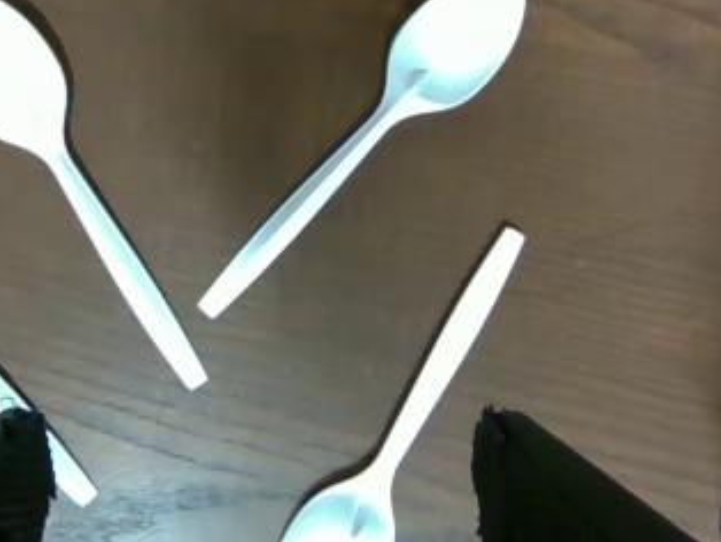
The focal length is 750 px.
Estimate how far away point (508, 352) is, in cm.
27.7
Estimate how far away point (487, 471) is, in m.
0.092
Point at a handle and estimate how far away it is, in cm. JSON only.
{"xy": [122, 262], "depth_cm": 27.7}
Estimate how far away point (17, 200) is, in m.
0.281
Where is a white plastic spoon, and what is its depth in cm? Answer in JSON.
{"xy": [460, 33], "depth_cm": 27.7}
